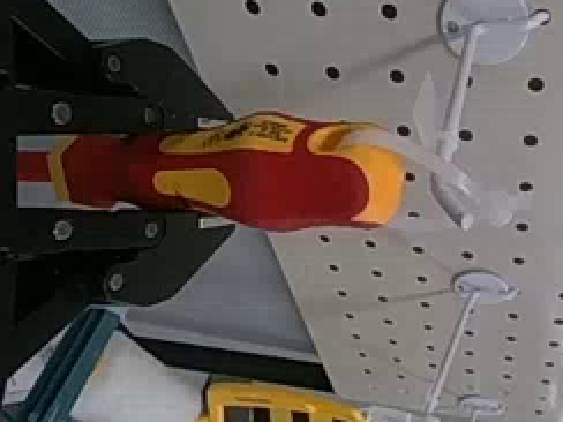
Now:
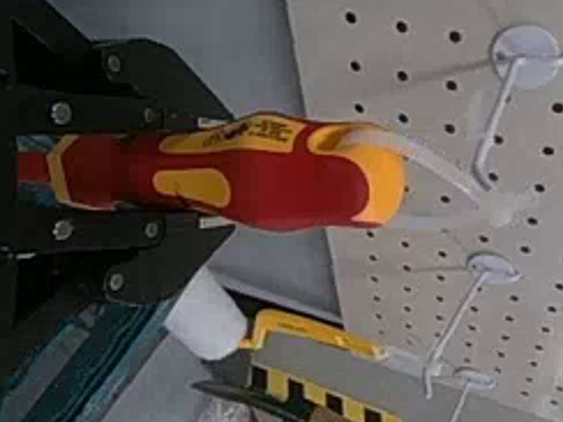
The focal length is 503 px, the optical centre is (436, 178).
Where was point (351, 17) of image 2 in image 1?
[254, 6]
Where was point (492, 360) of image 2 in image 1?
[498, 384]
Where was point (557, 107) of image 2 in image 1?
[534, 83]
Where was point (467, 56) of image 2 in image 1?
[409, 34]
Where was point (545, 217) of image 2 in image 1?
[537, 221]
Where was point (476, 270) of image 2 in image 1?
[464, 292]
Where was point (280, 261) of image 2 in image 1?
[242, 307]
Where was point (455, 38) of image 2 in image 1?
[389, 12]
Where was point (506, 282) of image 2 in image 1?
[501, 300]
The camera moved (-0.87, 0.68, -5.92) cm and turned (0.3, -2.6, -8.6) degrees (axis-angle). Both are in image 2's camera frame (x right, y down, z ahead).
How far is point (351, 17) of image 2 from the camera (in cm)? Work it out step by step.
Match in image 1: (254, 6)
Lens distortion: small
Corrected for the turn = (254, 6) rotated by (-0.3, 2.6, 8.6) degrees = (307, -12)
Parallax in x = 307 - 351 = -44 px
Pixels from centre = 307 - 436 = -129 px
Depth = (focal length × move right - pixels from centre × move ahead) / parallax = (503 × (-0.87) - (-129) × (-5.92)) / (-44) = (-437.61 - 763.68) / (-44) = -1201.29 / (-44) = 27.3 cm
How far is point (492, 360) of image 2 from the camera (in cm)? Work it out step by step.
Match in image 1: (498, 384)
Lens distortion: small
Corrected for the turn = (498, 384) rotated by (-0.3, 2.6, 8.6) degrees = (489, 397)
Parallax in y = 397 - 360 = 37 px
Pixels from centre = 397 - 178 = 219 px
Depth = (focal length × move down - pixels from centre × move ahead) / parallax = (503 × 0.68 - 219 × (-5.92)) / 37 = (342.04 - (-1296.48)) / 37 = 1638.52 / 37 = 44.3 cm
